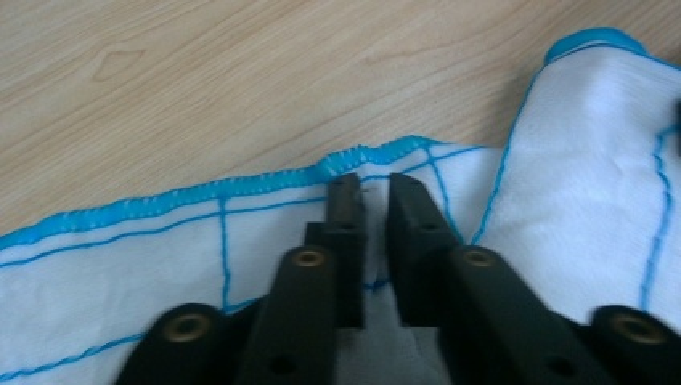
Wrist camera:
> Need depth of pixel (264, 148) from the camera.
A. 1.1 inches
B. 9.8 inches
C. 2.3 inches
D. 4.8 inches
D
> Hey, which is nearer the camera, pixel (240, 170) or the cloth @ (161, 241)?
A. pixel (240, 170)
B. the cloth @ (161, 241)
B
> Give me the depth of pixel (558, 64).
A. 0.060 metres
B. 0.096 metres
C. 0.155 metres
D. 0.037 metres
B
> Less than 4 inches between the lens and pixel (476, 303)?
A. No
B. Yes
B
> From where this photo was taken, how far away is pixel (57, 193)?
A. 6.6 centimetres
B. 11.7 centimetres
B
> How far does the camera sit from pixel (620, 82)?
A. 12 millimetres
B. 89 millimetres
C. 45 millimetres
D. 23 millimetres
B
